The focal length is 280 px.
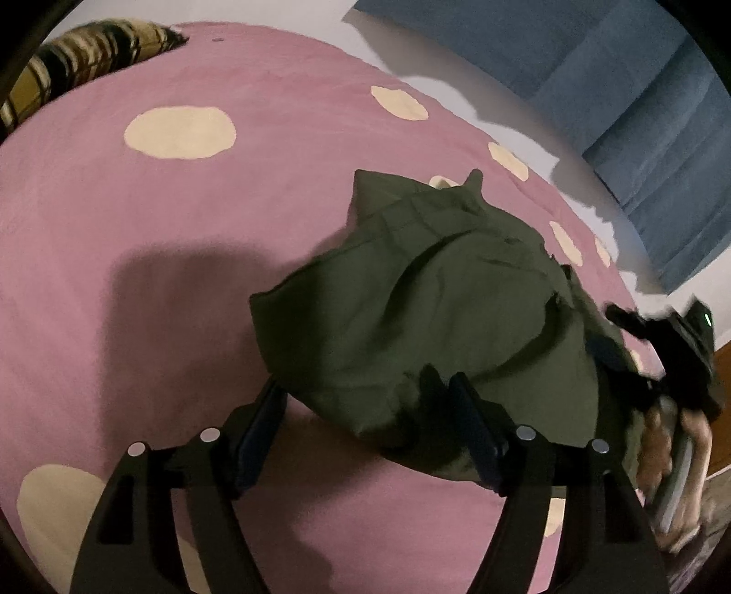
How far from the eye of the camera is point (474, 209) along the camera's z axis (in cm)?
21.8

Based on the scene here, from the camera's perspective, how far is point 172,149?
0.470 feet

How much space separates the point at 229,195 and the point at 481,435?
0.18m

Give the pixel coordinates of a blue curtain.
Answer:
[617, 92]

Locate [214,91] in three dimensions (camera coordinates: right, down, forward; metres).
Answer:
(-0.164, -0.226, 0.196)

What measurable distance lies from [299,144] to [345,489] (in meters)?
0.24

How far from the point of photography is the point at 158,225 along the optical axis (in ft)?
0.39

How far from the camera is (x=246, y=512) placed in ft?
0.26

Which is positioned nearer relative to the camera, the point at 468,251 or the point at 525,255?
the point at 468,251

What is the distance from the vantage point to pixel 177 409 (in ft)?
0.29

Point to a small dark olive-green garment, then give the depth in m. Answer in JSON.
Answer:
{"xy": [434, 311], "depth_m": 0.138}

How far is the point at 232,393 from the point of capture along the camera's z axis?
0.10 m

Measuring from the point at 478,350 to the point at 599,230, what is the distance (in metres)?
1.00

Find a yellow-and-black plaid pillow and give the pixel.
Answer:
(82, 60)

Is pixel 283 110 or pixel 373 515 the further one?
pixel 283 110

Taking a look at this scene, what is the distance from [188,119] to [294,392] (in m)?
0.24

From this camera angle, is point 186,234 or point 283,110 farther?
point 283,110

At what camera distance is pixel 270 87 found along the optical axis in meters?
0.24

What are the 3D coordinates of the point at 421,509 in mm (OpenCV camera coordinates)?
(26, 101, 109)

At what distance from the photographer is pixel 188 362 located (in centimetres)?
9.9
